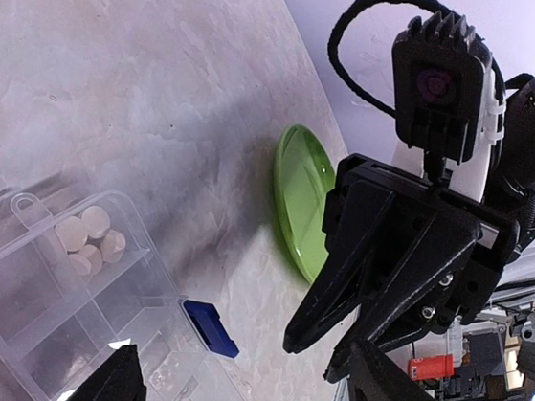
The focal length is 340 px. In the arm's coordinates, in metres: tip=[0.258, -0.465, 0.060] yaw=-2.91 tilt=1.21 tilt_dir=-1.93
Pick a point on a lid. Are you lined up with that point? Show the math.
Lid: pixel (54, 322)
Spot straight below the gripper: (135, 354)
Gap right in the image ≈ -0.038 m
Gap up in the image ≈ 0.009 m
Image right, in the arm's axes = (cos(yaw), sin(yaw)) = (cos(-2.91), sin(-2.91)) = (-0.973, -0.230)
Image up, in the arm's axes = (-sin(yaw), cos(yaw)) = (0.230, -0.973)
Move = gap right × image right + gap up × image up = -0.038 × (-0.973, -0.230) + 0.009 × (0.230, -0.973) = (0.039, 0.000) m
Goal = tip + move = (0.258, -0.465) + (0.039, 0.000) = (0.297, -0.465) m
Length of the move = √(0.039² + 0.000²) = 0.039 m
Lined up (within 0.02 m)? 0.039 ≥ 0.02, so no
